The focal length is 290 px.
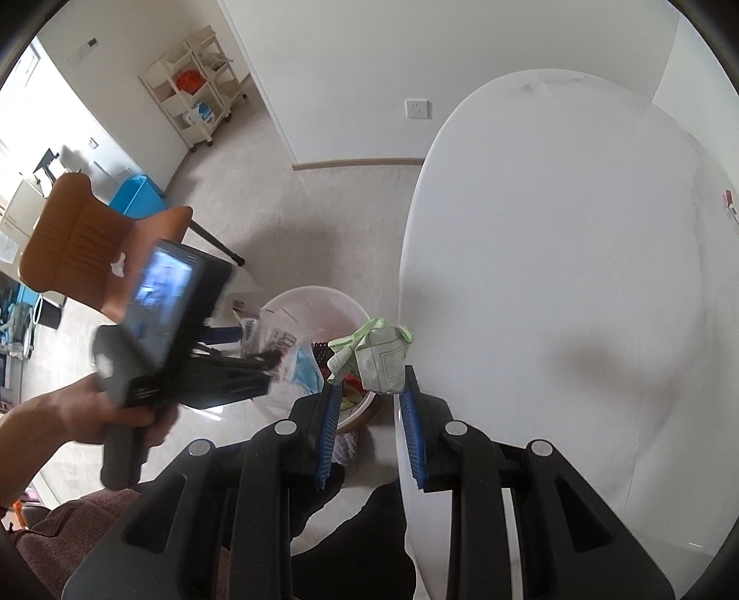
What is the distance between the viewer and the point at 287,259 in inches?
45.92

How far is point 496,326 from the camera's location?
0.213 metres

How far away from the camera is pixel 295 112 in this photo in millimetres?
995

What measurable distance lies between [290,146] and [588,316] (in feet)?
4.579

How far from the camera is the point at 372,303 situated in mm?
1045

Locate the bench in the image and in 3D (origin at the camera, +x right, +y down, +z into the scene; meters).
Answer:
(554,277), at (0.168, -0.023, 0.218)

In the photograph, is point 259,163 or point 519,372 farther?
point 259,163

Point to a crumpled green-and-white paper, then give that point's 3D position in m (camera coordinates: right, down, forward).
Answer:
(377, 356), at (0.003, 0.020, 0.107)

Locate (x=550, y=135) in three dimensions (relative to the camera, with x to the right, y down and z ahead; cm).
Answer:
(24.7, -22.9, 27.8)

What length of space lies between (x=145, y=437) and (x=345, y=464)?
0.812 m

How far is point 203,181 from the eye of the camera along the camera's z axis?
4.859 feet

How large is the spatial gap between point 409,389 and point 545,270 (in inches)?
7.79

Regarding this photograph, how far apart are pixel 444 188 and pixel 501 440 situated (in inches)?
9.30

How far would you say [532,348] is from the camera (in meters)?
0.202

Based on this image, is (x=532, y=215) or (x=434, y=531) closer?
(x=434, y=531)

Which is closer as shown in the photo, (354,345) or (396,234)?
(354,345)

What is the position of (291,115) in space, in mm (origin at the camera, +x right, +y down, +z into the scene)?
(-340, -819, 1012)

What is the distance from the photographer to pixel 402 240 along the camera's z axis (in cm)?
111.9

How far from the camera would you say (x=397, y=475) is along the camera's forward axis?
812mm
